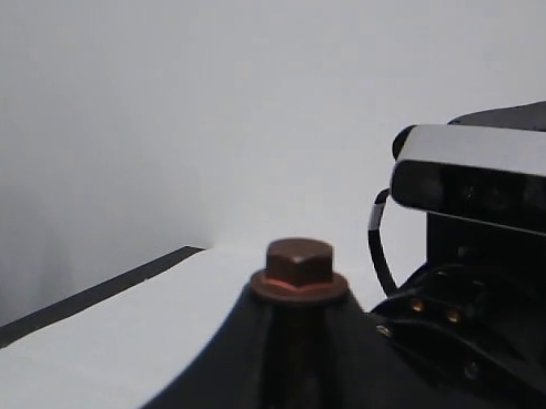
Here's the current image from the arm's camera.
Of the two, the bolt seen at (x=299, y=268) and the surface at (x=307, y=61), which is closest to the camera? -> The bolt seen at (x=299, y=268)
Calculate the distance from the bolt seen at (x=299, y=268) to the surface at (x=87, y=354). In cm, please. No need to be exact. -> 56 cm
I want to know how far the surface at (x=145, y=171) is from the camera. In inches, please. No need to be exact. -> 39 in
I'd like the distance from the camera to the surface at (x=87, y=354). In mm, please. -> 606 mm
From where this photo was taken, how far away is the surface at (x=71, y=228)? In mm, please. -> 1106 mm
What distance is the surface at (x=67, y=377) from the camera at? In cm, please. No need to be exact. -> 56 cm
